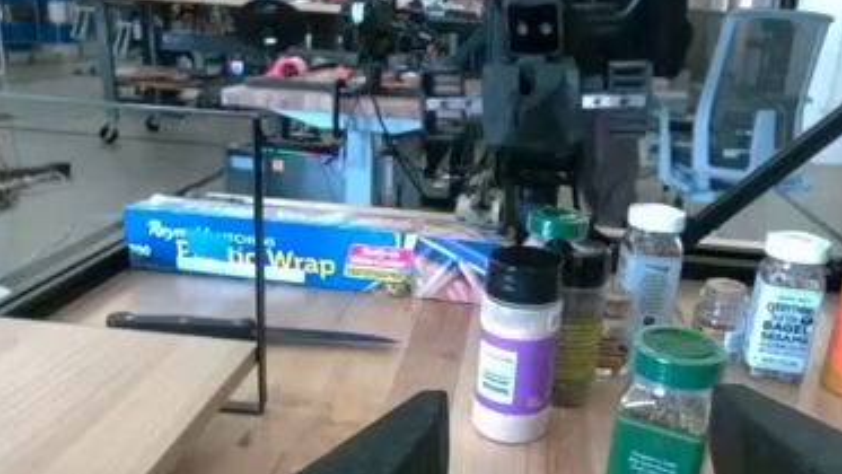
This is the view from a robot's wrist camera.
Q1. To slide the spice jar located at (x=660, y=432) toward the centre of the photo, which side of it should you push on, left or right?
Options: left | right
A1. right

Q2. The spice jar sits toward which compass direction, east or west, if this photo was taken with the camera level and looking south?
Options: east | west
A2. west

